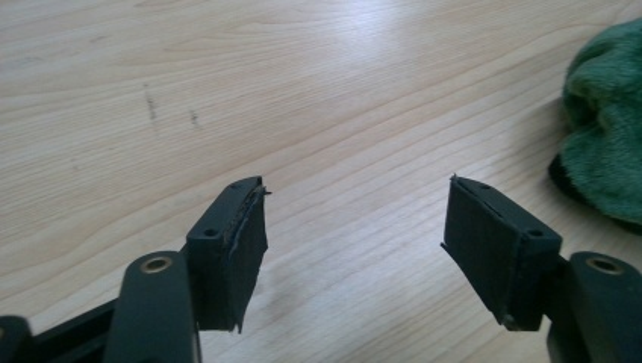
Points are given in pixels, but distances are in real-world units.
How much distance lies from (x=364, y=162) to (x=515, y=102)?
10.1cm

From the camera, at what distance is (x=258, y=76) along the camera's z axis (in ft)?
0.644

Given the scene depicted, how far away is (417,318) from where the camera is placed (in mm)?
133

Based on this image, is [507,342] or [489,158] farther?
[489,158]

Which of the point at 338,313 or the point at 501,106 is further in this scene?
the point at 501,106

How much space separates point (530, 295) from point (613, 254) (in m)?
0.115

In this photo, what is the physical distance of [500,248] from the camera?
7.5 cm

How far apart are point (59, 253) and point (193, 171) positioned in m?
0.066

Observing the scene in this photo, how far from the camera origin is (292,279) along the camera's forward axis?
0.456 feet

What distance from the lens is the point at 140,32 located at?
0.214 meters

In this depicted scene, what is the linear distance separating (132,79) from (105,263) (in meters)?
0.111

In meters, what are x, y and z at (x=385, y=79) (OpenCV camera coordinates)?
(0.040, -0.061, 0.197)

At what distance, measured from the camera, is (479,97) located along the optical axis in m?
0.192

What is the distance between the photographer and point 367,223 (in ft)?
0.499

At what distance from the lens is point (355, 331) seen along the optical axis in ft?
0.426

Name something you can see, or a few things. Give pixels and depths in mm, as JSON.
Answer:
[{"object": "cloth", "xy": [606, 144], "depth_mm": 141}]

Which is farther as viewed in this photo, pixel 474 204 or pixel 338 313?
pixel 338 313

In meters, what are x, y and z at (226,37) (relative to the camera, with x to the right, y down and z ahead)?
(-0.061, -0.094, 0.213)
